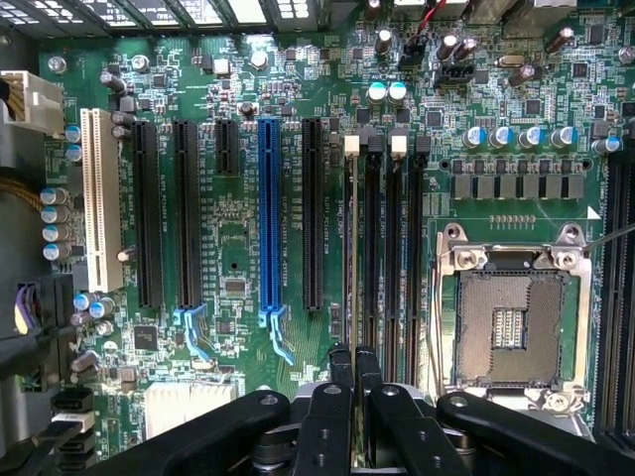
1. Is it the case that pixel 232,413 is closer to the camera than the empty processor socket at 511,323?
yes
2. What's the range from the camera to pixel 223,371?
19.8 cm
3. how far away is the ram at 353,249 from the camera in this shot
18.5 cm
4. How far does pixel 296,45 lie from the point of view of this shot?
18.5 cm
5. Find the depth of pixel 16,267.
18.4 cm
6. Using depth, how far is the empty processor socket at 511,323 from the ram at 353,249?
8.6 cm
